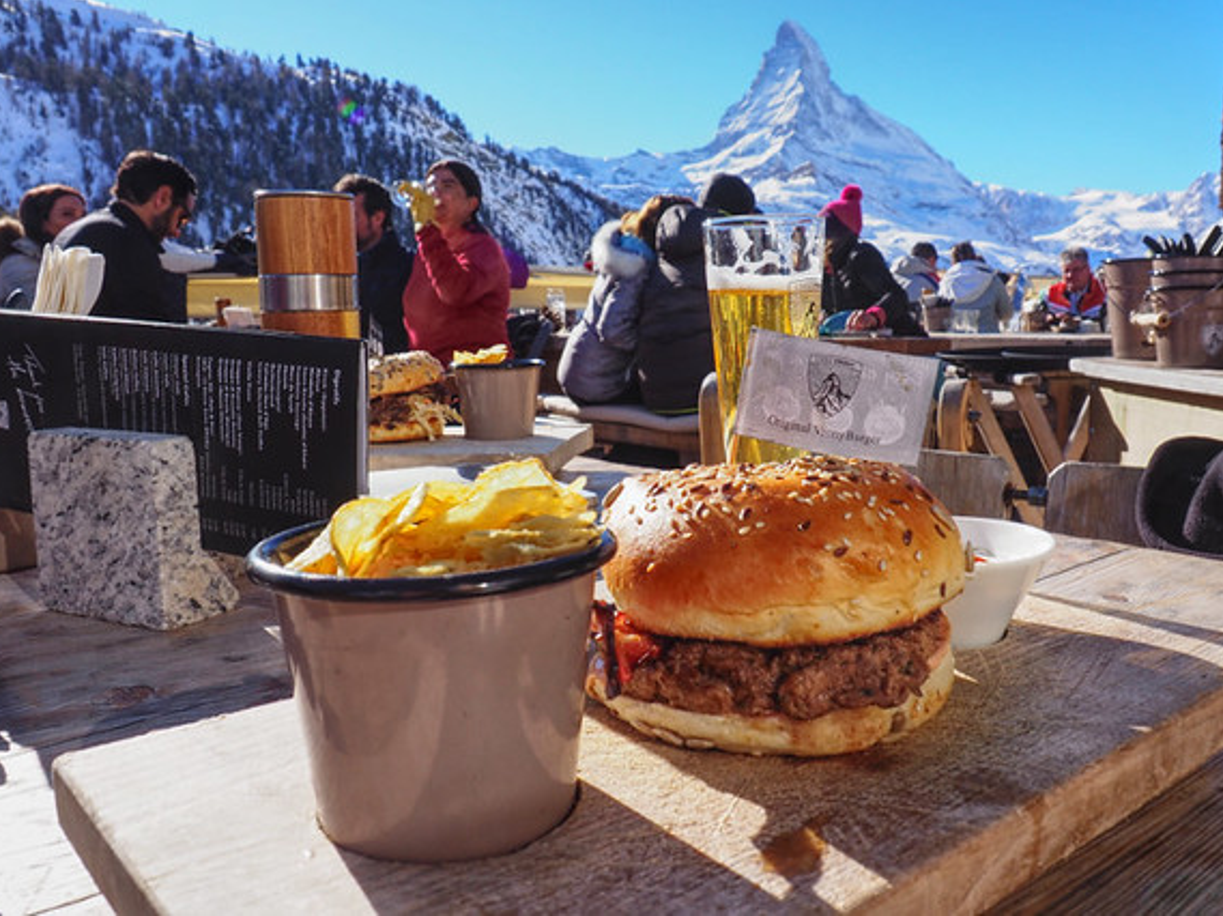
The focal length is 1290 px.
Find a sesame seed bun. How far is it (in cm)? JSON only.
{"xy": [781, 551], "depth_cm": 42.2}
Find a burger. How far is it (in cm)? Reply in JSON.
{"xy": [777, 605], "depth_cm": 42.0}
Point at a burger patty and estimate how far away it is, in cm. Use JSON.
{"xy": [787, 671], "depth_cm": 41.9}
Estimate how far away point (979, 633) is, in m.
0.510
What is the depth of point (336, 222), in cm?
56.6
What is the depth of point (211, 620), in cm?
58.2
